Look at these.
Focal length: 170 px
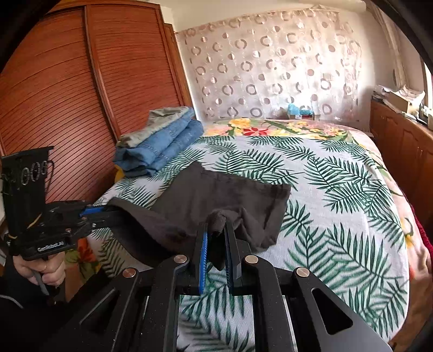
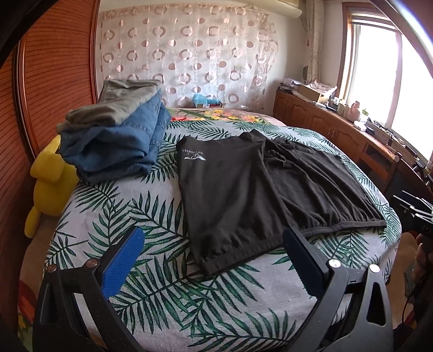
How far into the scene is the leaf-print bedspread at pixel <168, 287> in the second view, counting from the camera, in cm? roughly 12.6 centimetres
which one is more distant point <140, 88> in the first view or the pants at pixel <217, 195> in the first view point <140, 88> in the first view
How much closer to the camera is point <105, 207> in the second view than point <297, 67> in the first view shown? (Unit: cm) 120.9 centimetres
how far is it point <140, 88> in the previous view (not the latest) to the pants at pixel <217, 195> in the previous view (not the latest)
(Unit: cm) roughly 100.6 centimetres
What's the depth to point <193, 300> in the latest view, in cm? roughly 12.0 centimetres
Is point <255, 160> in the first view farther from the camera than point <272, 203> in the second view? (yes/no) yes
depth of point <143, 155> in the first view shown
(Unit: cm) roughly 40.2 centimetres
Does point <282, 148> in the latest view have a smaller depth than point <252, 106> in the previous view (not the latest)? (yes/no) yes
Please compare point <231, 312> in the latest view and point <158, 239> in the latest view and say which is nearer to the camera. point <231, 312> in the latest view
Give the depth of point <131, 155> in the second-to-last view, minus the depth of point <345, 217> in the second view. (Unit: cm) 21.7 centimetres
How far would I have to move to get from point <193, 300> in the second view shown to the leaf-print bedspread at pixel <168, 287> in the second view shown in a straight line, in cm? roughly 2.6 centimetres
